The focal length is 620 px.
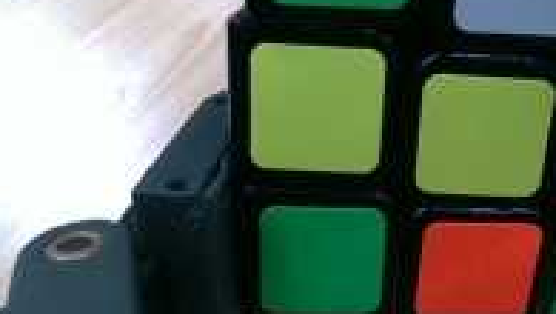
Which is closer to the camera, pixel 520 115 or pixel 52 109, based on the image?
pixel 520 115

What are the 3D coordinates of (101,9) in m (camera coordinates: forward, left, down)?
(0.329, 0.087, -0.075)

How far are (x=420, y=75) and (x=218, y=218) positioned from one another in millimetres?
31

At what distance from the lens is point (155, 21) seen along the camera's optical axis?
12.16 inches

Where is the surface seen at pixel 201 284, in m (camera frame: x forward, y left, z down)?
(0.080, 0.009, 0.015)

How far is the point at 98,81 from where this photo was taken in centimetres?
28.5

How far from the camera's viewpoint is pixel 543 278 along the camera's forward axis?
84mm

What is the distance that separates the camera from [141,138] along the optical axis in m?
0.251

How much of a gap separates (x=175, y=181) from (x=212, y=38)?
214mm

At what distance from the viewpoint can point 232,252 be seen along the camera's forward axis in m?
0.087

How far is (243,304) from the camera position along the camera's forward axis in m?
0.092

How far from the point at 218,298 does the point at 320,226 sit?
0.052 ft

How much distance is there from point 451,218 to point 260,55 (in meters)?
0.033

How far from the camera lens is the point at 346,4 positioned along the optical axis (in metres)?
0.072

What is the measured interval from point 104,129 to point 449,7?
0.209 m

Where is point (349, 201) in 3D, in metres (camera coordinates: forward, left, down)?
(0.083, -0.010, 0.006)

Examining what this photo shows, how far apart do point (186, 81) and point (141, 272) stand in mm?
199

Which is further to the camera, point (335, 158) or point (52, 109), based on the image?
point (52, 109)

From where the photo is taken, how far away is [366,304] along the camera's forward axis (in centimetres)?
8.9

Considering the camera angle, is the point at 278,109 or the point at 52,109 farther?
the point at 52,109

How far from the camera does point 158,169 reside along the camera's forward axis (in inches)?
3.27
